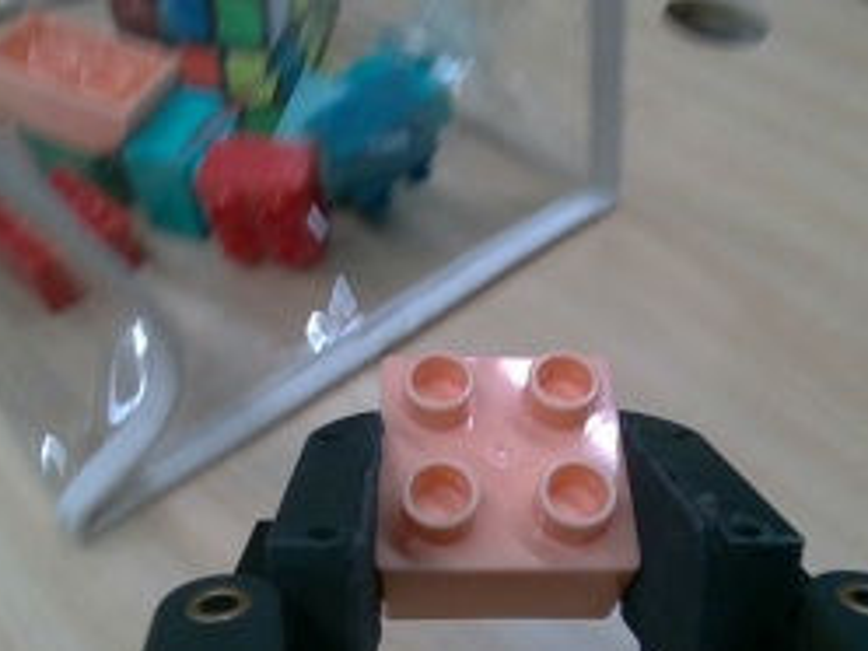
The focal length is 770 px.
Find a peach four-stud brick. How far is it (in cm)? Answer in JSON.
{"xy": [502, 481], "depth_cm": 9.3}
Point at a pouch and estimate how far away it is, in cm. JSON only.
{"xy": [215, 316], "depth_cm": 22.6}
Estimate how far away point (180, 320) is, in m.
0.225
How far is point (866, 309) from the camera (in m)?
0.247
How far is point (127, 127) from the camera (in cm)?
21.5
